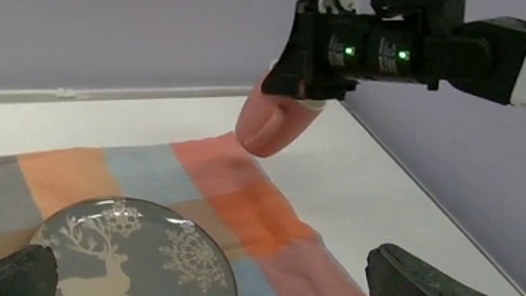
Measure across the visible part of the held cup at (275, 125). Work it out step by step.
Actual span ~ 7.4 cm
Edges: (240, 114), (301, 133)
Span in the image = sqrt((301 - 240)**2 + (133 - 114)**2) = 64 px
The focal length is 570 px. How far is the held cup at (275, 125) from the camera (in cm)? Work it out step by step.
Depth = focal length * actual span / span in the image = 570 * 7.4 / 64 = 65.9 cm
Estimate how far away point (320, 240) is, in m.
0.720
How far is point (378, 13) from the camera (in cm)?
48.8
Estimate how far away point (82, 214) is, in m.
0.599
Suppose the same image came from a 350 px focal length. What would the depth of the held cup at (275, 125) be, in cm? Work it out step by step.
Depth = focal length * actual span / span in the image = 350 * 7.4 / 64 = 40.5 cm
